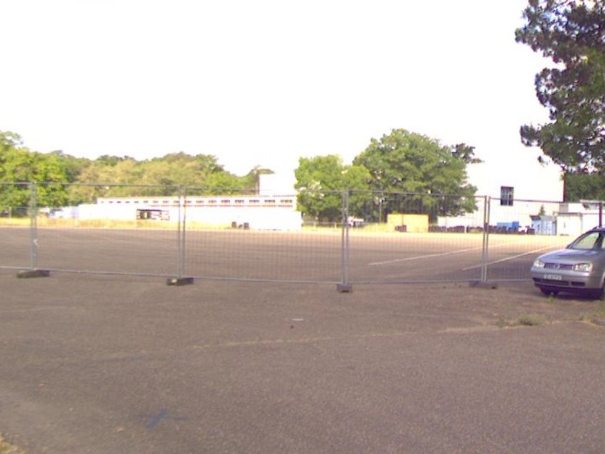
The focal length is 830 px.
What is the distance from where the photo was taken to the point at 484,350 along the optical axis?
9.22 m

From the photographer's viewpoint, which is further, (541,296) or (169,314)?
(541,296)

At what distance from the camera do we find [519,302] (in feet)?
48.7

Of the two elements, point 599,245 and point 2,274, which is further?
point 2,274

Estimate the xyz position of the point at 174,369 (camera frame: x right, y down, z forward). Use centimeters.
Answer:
(-119, 131, 812)

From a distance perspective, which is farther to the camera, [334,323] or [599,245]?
[599,245]

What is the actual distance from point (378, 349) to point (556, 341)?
2564 mm

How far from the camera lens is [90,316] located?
12.0 meters

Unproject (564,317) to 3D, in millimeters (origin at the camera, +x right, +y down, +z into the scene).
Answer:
(4259, 1409, 13060)

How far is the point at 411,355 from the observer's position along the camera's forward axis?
346 inches

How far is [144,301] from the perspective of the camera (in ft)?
46.4

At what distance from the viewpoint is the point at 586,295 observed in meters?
16.1

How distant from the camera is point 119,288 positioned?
16.4 m

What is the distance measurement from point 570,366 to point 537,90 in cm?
1606

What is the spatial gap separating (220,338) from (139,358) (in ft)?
5.16

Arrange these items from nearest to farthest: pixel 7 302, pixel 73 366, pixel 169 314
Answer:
pixel 73 366 → pixel 169 314 → pixel 7 302

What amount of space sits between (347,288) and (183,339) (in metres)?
6.72

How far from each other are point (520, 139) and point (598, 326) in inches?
370

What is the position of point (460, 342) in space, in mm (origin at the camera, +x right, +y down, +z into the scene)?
(1936, 1357, 9960)

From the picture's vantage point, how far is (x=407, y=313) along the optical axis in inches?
515

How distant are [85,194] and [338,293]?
6.05m

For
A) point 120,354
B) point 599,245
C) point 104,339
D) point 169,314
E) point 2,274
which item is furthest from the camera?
point 2,274

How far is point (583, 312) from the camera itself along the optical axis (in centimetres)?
1313
